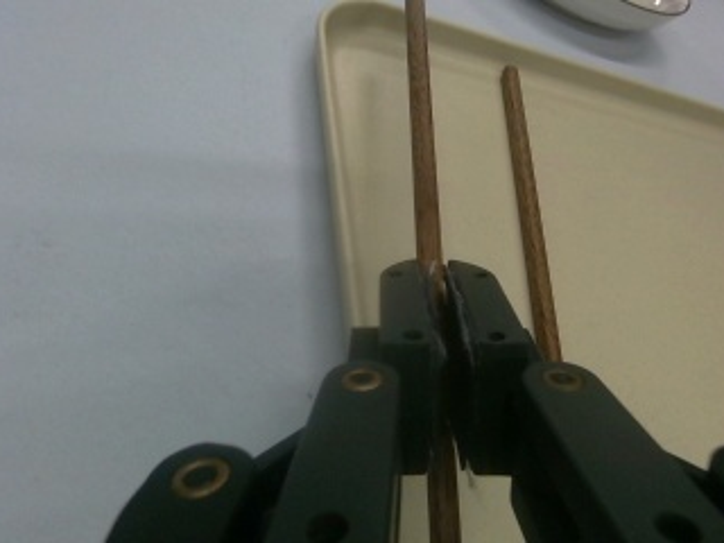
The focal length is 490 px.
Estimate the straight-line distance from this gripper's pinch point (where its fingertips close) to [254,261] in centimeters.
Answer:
5.4

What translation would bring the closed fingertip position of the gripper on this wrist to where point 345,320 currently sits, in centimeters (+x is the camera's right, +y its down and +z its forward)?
(-2.0, 0.6, 2.6)

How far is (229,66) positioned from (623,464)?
0.173 metres

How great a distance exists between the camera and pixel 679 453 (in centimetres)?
15.5

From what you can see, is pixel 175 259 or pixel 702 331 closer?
pixel 175 259

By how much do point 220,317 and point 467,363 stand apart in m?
0.074

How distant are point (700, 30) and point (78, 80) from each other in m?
0.466

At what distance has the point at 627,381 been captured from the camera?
163 millimetres

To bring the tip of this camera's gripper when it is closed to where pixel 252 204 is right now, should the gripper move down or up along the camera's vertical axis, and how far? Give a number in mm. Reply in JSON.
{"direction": "up", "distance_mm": 28}

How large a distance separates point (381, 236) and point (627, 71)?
24.6cm

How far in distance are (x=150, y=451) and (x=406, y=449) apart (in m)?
0.062

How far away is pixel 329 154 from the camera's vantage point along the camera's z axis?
0.155 metres

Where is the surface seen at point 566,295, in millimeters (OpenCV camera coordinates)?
(74, 9, 173)

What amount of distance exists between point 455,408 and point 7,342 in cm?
9.6

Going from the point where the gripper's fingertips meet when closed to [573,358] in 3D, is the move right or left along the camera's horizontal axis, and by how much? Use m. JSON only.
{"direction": "right", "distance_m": 0.055}

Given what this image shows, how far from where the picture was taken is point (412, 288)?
9.4cm

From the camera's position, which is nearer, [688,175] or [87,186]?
[87,186]

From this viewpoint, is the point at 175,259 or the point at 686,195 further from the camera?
the point at 686,195

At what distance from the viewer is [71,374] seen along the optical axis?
11.0 cm

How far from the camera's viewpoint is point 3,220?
122 millimetres

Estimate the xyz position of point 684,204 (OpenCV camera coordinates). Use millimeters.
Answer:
(161, -33, 236)

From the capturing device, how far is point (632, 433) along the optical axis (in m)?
0.057

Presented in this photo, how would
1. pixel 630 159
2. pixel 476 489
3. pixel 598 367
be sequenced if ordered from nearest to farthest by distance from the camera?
pixel 476 489
pixel 598 367
pixel 630 159

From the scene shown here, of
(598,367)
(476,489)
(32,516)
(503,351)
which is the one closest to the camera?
(503,351)

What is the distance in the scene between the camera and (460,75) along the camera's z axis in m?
0.219

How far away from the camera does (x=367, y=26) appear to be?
8.15 inches

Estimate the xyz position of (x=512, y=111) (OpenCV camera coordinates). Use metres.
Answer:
(0.067, -0.071, 0.216)
